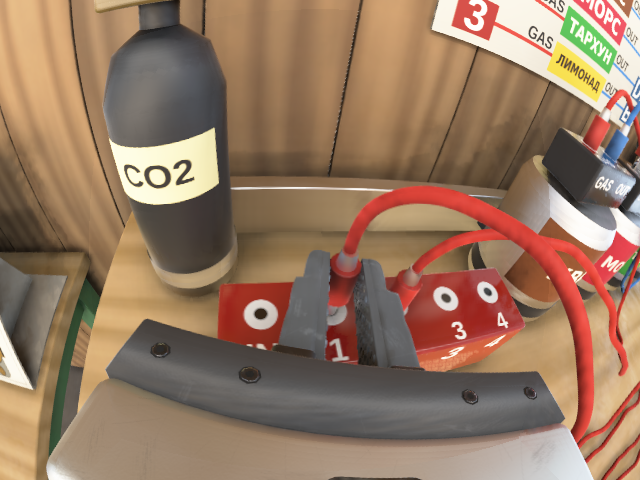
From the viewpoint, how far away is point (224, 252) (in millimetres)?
227

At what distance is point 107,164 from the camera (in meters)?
0.297

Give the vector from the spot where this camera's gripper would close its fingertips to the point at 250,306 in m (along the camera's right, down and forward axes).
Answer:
(-0.053, 0.023, 0.017)

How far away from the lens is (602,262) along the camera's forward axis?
0.236 metres

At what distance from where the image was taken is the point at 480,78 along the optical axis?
288mm

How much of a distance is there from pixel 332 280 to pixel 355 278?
0.037 feet

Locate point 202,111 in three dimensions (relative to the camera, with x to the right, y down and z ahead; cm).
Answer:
(-6.3, -6.9, 13.9)

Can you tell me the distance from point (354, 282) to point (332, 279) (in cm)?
1.1

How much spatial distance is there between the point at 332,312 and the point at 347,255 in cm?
5.3

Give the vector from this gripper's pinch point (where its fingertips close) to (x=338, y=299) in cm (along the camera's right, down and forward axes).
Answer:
(-0.2, 1.4, -0.2)

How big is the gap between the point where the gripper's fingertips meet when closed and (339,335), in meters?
0.041

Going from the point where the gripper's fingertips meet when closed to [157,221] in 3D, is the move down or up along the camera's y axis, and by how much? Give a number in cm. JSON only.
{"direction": "up", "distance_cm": 2.8}

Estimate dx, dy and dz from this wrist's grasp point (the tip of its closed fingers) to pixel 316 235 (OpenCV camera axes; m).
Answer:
(-0.015, -0.021, 0.165)

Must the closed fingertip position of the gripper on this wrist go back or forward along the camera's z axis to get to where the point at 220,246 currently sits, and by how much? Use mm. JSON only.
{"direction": "forward", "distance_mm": 66}

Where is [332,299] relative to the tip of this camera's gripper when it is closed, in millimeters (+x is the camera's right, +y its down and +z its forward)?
(-5, 15, 0)

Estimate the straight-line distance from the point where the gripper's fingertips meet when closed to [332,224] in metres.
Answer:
0.166

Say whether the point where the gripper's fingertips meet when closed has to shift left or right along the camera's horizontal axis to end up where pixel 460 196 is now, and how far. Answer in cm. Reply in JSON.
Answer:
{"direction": "right", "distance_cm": 3.1}

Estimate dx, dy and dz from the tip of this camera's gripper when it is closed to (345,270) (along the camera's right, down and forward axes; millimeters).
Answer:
(0, -2, -15)

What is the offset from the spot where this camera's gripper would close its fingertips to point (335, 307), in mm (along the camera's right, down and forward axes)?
(-3, 23, 15)

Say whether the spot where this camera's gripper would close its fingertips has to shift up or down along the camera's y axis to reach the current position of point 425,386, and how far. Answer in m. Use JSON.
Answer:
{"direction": "down", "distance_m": 0.017}
